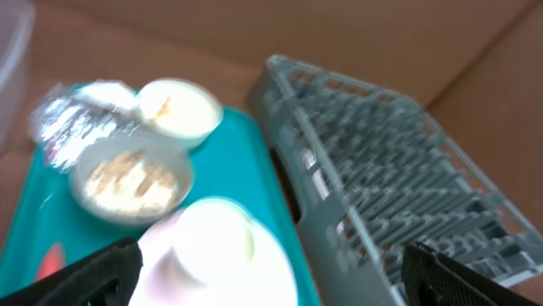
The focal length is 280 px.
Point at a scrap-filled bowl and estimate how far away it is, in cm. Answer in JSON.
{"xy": [132, 175], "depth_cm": 33.3}
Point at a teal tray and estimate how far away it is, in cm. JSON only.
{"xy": [234, 173], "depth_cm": 42.7}
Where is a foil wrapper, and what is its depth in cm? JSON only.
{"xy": [70, 121], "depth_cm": 31.7}
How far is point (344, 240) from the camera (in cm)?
34.2
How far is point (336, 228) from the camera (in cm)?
35.5
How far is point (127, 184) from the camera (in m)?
0.32
